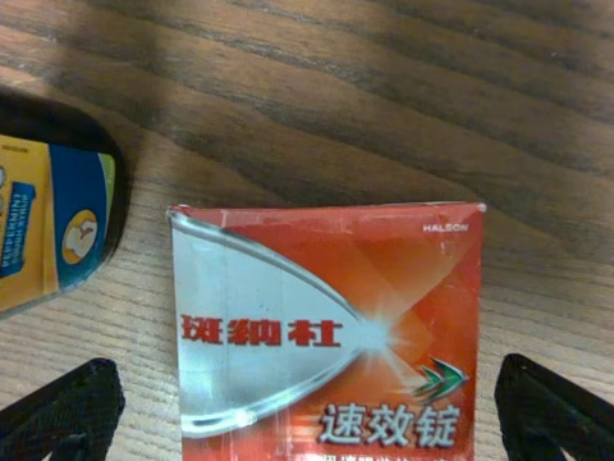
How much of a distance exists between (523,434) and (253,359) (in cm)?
5.8

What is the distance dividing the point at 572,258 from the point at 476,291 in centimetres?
5.1

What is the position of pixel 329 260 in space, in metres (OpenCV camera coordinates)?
(0.005, 0.006, 0.089)

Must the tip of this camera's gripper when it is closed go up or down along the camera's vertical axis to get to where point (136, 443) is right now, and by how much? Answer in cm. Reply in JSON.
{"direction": "down", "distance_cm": 3.5}

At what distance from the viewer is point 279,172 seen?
122mm

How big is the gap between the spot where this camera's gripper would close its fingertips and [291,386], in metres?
0.004

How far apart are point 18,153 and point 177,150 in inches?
1.96

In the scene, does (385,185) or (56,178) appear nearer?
(56,178)

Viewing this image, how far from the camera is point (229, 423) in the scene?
9.3cm

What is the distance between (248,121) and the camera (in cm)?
12.1

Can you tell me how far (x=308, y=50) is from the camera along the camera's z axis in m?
0.12

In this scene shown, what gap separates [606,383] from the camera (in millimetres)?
124

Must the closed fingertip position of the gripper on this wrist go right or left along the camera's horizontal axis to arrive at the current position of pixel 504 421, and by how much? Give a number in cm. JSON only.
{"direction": "right", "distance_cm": 4.7}

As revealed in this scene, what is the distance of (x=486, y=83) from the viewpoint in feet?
0.39

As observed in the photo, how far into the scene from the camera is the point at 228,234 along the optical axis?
0.299 ft

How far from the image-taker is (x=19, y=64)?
12.3 centimetres

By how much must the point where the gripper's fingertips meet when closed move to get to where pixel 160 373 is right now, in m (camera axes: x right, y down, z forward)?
(-0.044, 0.011, 0.035)

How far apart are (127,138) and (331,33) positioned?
68 millimetres

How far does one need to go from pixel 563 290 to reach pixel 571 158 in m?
0.04

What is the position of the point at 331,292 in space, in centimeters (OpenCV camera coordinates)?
(0.5, 1.3, 8.9)

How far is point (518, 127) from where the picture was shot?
118mm

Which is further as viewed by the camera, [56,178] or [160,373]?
[160,373]

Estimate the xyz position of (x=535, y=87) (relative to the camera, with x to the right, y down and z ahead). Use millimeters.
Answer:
(64, -40, 117)

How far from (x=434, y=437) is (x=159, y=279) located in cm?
8.7

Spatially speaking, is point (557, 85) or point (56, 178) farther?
point (557, 85)
